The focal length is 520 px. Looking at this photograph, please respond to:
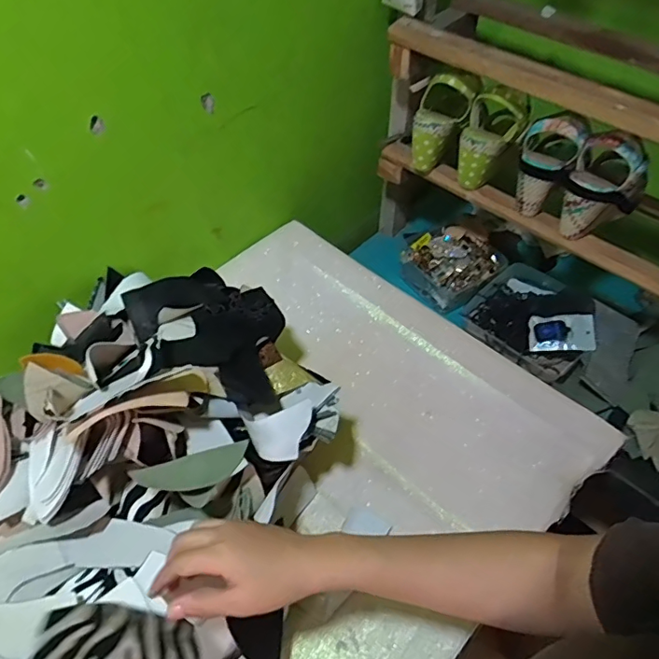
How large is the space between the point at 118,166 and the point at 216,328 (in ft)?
0.780

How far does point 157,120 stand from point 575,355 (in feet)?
2.263

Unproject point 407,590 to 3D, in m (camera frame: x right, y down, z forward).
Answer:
(0.060, 0.200, 0.401)

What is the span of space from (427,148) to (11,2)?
552 mm

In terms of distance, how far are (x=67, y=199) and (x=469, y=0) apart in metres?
0.654

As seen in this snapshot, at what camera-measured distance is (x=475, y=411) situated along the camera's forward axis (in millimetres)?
689

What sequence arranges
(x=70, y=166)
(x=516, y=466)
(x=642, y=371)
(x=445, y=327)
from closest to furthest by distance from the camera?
(x=70, y=166), (x=516, y=466), (x=445, y=327), (x=642, y=371)

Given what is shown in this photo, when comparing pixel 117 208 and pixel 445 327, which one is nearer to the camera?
pixel 117 208

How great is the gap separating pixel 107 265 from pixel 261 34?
1.248 feet

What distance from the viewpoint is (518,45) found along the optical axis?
845 mm

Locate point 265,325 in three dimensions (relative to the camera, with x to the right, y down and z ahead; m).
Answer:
(-0.075, -0.005, 0.614)

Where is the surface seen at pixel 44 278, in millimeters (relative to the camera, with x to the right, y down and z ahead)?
(-345, -62, 632)

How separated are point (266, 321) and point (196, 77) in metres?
0.318

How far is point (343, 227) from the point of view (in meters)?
1.014

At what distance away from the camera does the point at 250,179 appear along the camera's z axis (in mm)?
819

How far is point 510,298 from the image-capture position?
93.8cm

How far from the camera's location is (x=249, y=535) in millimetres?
409

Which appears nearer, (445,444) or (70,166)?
(70,166)

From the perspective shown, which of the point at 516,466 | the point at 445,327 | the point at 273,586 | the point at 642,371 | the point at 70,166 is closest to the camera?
the point at 273,586

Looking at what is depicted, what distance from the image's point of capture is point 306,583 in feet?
1.305

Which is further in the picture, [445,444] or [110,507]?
[445,444]

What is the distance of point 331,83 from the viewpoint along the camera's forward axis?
87.5cm

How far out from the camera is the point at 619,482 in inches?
29.94
